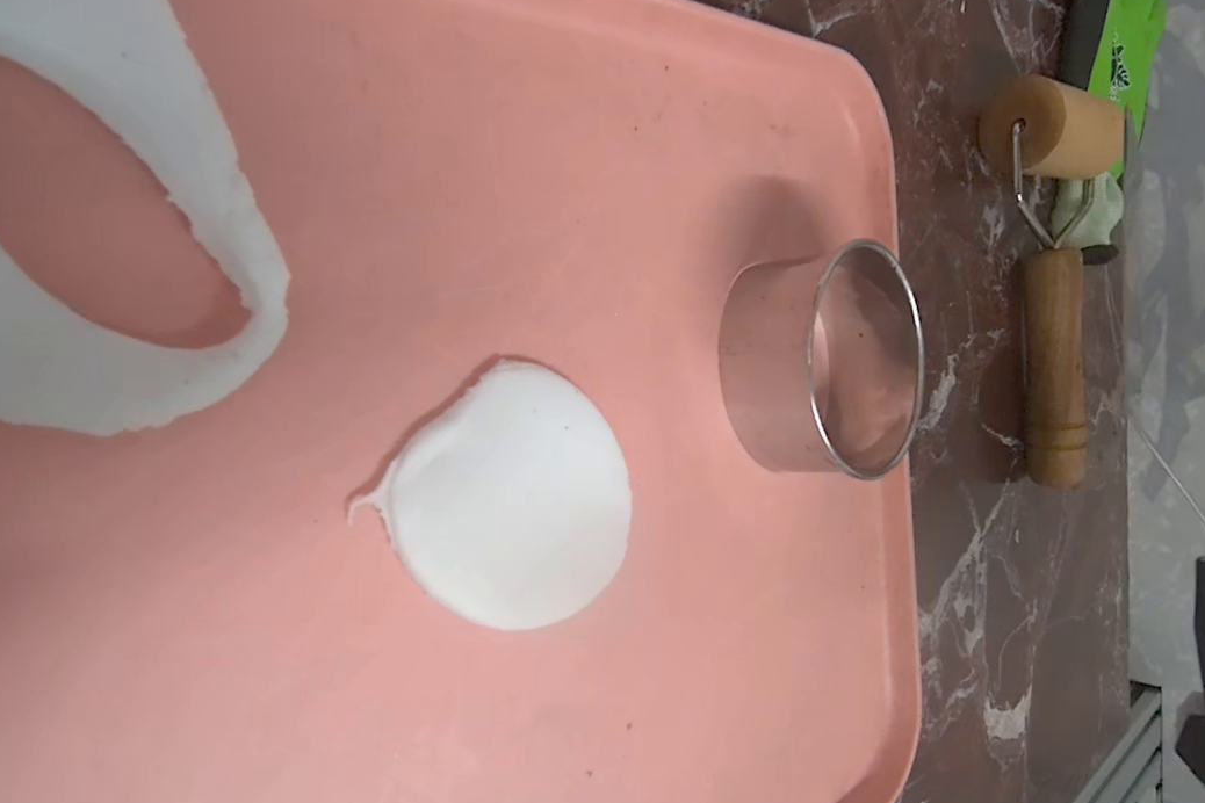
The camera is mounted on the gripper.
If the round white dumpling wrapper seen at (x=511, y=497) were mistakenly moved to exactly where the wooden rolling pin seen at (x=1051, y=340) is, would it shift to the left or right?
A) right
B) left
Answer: A) right
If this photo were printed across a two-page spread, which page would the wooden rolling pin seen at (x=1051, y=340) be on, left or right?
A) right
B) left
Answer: A) right
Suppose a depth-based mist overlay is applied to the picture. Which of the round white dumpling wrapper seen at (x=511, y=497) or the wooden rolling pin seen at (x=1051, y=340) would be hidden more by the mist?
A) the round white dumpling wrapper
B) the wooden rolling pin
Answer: B) the wooden rolling pin
